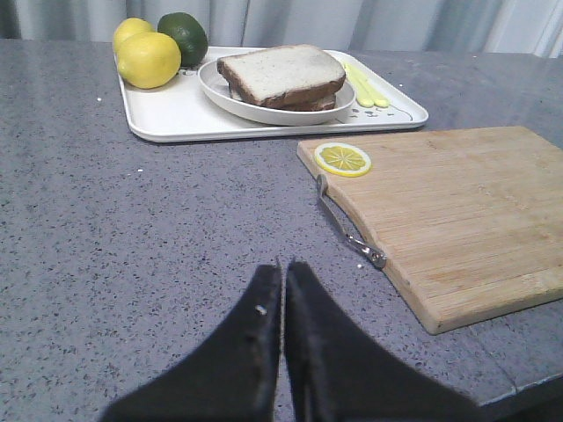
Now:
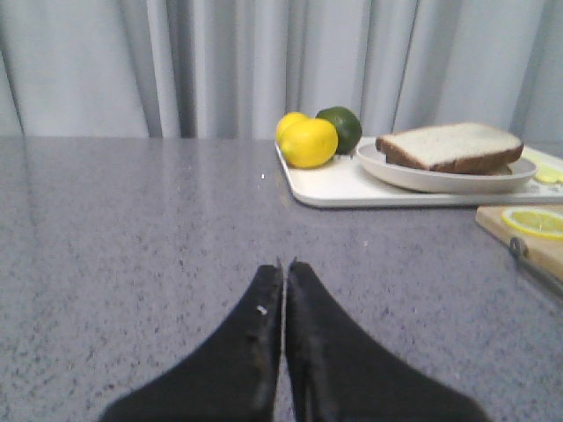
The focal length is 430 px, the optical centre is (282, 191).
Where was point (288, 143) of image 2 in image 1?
[124, 62]
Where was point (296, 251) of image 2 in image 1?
[127, 198]
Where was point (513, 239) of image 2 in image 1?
[319, 176]
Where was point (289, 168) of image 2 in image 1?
[128, 90]
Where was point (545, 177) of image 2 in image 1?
[364, 100]
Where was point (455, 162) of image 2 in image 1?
[285, 94]
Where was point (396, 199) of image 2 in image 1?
[231, 132]
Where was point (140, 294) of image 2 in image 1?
out of view
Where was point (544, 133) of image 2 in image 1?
[382, 38]
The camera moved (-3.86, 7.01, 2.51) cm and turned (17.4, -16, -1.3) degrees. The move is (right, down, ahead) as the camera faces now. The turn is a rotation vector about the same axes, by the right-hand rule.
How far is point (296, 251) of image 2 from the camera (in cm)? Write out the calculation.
In image 1: (127, 198)
Lens distortion: small
Without the rotation = (127, 198) rotated by (-17.4, 16, 1.3) degrees = (248, 328)
Disparity in y = 328 − 251 = 77 px
Pixels from centre = 328 − 191 = 137 px
Depth = (focal length × move down − pixels from centre × move ahead) / disparity = (430 × 7.01 − 137 × 2.51) / 77 = (3014.3 − 343.87) / 77 = 2670.43 / 77 = 34.7 cm
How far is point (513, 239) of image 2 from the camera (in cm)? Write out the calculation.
In image 1: (319, 176)
Lens distortion: small
Without the rotation = (319, 176) rotated by (-17.4, 16, 1.3) degrees = (450, 316)
Disparity in y = 316 − 239 = 77 px
Pixels from centre = 316 − 191 = 125 px
Depth = (focal length × move down − pixels from centre × move ahead) / disparity = (430 × 7.01 − 125 × 2.51) / 77 = (3014.3 − 313.75) / 77 = 2700.55 / 77 = 35.1 cm
